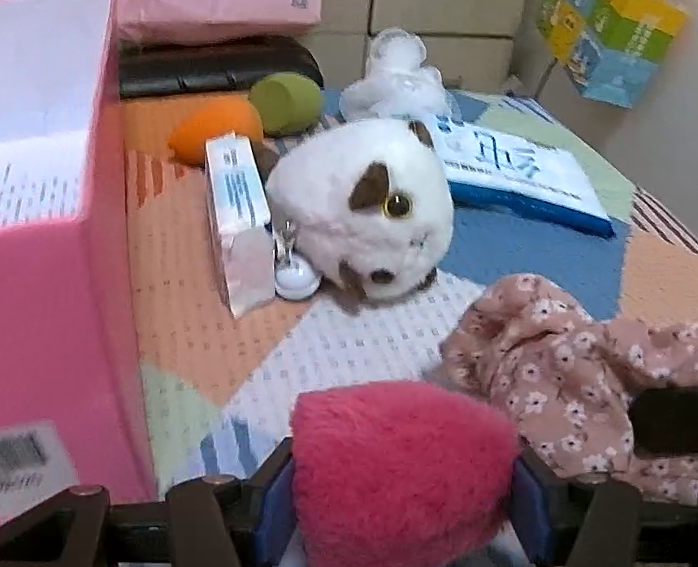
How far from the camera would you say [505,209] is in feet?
1.06

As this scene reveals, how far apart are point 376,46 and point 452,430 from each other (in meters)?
0.32

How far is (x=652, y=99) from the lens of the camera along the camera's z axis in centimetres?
84.8

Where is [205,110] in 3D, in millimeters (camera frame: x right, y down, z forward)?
(-80, -95, 319)

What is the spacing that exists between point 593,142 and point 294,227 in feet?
3.07

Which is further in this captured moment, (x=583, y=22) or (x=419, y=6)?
(x=419, y=6)

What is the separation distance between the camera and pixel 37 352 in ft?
0.38

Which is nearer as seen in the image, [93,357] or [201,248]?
[93,357]

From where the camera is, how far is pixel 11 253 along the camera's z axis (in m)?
0.10

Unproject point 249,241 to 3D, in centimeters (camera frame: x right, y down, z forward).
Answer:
(-3.8, -1.6, 22.9)

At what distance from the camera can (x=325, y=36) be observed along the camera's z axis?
1062 mm

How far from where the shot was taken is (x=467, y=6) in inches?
43.96

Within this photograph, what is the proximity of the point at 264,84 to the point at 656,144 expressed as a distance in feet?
2.42

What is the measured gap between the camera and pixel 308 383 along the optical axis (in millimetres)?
220

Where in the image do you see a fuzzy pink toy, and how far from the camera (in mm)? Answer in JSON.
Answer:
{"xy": [396, 479], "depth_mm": 124}

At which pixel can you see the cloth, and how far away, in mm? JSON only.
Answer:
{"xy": [571, 370], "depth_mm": 159}

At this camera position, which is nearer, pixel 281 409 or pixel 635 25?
pixel 281 409

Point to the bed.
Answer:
[555,264]

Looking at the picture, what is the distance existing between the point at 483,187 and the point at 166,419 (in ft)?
0.65

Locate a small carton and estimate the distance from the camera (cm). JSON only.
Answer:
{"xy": [238, 215], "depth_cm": 23.0}

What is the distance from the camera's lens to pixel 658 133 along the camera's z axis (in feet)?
2.79
